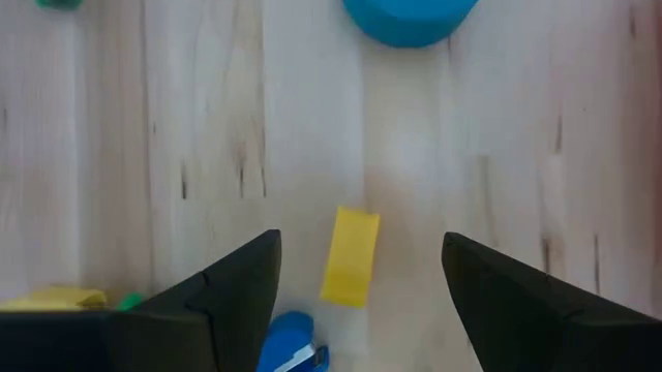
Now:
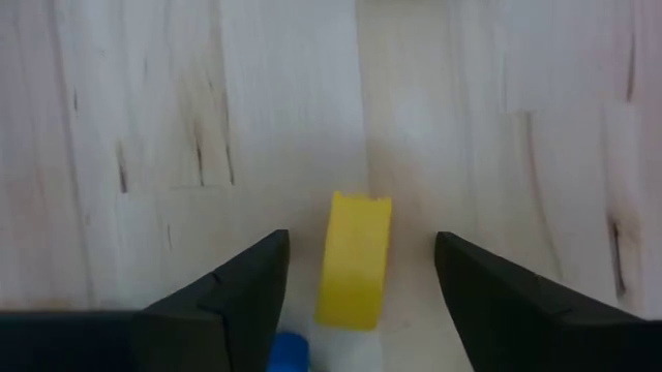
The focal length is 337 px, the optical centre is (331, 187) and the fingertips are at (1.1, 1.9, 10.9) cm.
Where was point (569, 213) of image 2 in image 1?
[513, 231]
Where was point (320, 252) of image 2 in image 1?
[326, 250]
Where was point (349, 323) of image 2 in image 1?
[344, 302]
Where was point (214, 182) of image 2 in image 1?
[251, 194]
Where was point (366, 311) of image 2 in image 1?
[357, 294]
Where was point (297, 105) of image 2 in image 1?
[315, 142]
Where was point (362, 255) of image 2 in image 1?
[357, 254]
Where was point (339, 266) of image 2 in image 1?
[340, 261]
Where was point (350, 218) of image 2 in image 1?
[349, 225]
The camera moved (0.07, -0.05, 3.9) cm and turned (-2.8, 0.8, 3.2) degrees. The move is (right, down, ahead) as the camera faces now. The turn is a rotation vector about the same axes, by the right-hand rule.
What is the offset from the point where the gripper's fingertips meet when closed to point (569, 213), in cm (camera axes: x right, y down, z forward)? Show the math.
Match in image 1: (513, 231)
Lens distortion: small
Without the rotation = (513, 231) rotated by (2.8, -0.8, -3.2) degrees = (508, 204)
Disparity in x = 508 − 569 = -61 px
Pixels from centre = 508 − 331 = 177 px
Depth = (focal length × move right − pixels from centre × move ahead) ÷ disparity = (337 × 0.07 − 177 × 3.9) ÷ (-61) = (23.59 − 690.3) ÷ (-61) = -666.71 ÷ (-61) = 10.9 cm
Right of the camera = (x − centre x) × depth ÷ focal length = (569 − 331) × 10.9 ÷ 337 = 7.7 cm
Down from the camera = (y − centre y) × depth ÷ focal length = (213 − 187) × 10.9 ÷ 337 = 0.8 cm
Offset = (right, down, depth) − fingertips = (7.7, 0.8, 10.9) − (1.1, 1.9, 10.9) = (6.6, -1.1, 0.0) cm
Between the fingers? no
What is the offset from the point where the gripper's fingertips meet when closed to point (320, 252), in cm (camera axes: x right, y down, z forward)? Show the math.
Match in image 1: (326, 250)
Lens distortion: small
Without the rotation = (326, 250) rotated by (2.8, -0.8, -3.2) degrees = (324, 233)
Disparity in y = 233 − 252 = -19 px
Pixels from centre = 233 − 187 = 46 px
Depth = (focal length × move down − pixels from centre × move ahead) ÷ disparity = (337 × (-0.05) − 46 × 3.9) ÷ (-19) = (-16.85 − 179.4) ÷ (-19) = -196.25 ÷ (-19) = 10.3 cm
Right of the camera = (x − centre x) × depth ÷ focal length = (320 − 331) × 10.3 ÷ 337 = -0.3 cm
Down from the camera = (y − centre y) × depth ÷ focal length = (252 − 187) × 10.3 ÷ 337 = 2.0 cm
Offset = (right, down, depth) − fingertips = (-0.3, 2.0, 10.3) − (1.1, 1.9, 10.9) = (-1.4, 0.1, -0.6) cm
Between the fingers? yes
